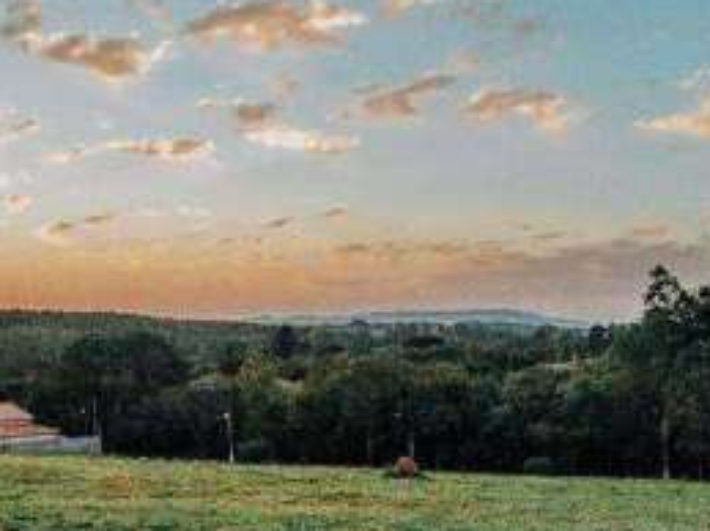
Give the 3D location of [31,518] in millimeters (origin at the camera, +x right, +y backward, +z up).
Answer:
(-5151, -13907, -4110)

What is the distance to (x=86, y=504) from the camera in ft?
52.8

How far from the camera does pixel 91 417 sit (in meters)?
61.2

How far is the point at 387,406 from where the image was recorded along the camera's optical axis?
5043 centimetres

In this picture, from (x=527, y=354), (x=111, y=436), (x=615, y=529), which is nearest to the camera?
(x=615, y=529)

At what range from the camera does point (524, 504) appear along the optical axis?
60.0 feet

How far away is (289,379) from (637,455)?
29985 mm

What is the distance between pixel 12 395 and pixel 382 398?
37.5 metres

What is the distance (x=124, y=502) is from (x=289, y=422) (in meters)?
35.9

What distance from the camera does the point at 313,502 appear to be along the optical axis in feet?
59.3

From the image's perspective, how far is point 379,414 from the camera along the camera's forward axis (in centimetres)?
5036

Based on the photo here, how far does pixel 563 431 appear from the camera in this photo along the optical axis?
44.9 metres

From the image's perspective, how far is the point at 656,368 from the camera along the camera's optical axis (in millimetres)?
42117

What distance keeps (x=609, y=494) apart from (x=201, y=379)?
46.7 meters

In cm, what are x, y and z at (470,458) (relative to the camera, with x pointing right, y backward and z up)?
(671, -4872, -1127)

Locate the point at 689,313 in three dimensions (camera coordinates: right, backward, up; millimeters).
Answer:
(17129, -43077, -2497)

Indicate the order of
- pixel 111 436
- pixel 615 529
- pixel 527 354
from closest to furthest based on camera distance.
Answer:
pixel 615 529 → pixel 111 436 → pixel 527 354

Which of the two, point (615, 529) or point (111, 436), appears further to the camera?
point (111, 436)

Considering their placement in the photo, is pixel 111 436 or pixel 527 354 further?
pixel 527 354

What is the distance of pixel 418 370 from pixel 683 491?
1241 inches

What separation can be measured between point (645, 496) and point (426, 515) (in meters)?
7.76

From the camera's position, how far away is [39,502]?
16086 millimetres
